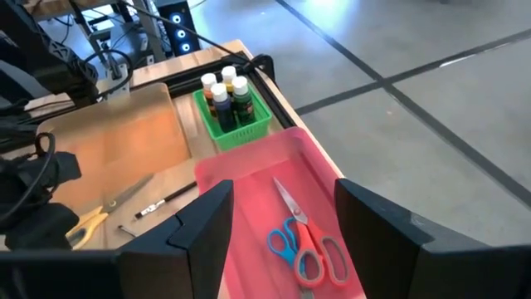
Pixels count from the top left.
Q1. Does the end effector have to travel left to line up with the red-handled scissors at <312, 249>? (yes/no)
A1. No.

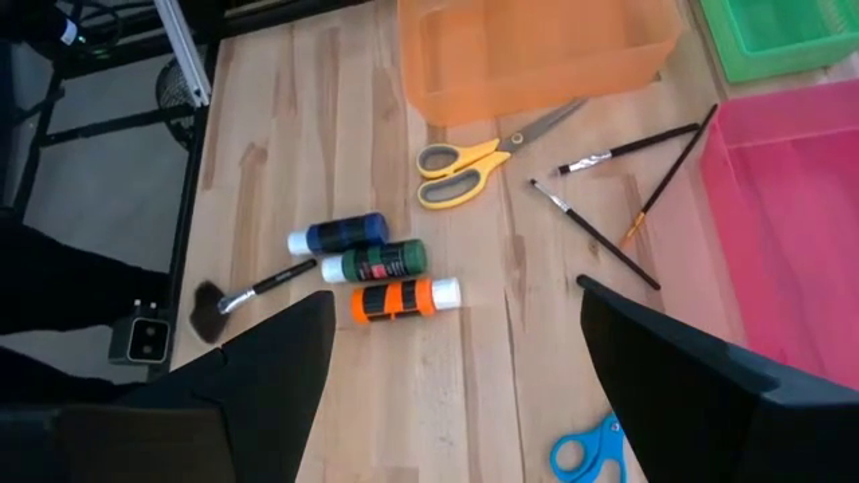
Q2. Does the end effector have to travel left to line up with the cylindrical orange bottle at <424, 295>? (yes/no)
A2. Yes.

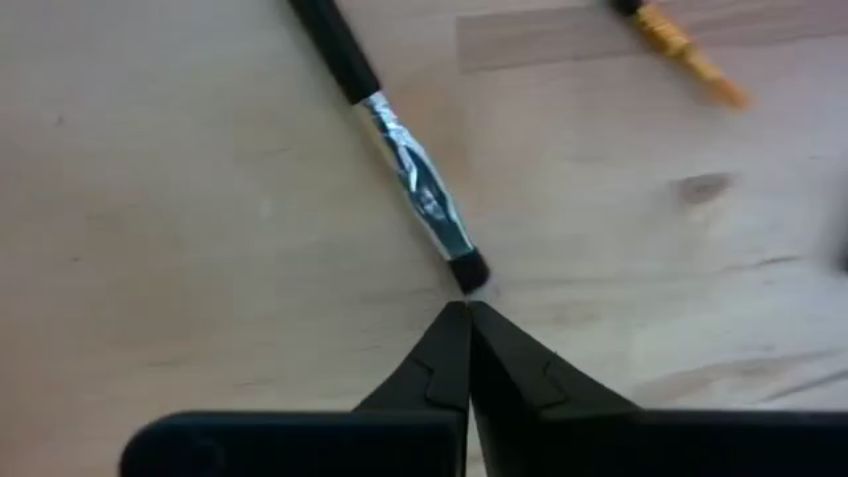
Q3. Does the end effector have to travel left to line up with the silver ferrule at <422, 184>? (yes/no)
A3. Yes.

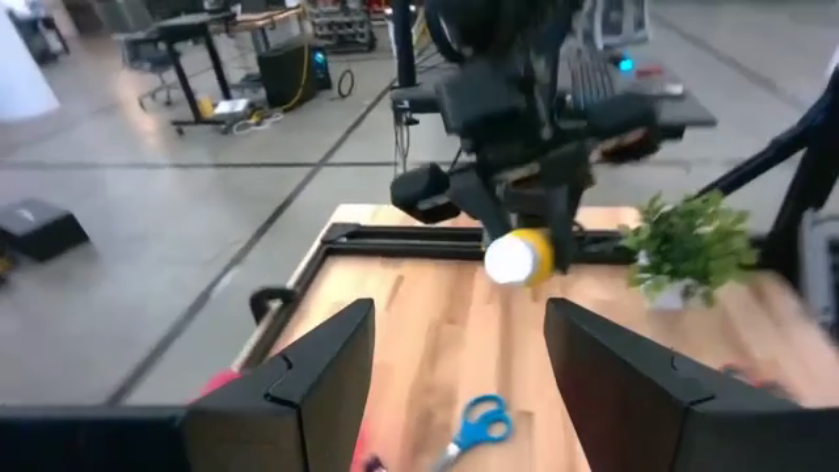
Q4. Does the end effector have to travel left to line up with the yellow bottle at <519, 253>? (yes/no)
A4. No.

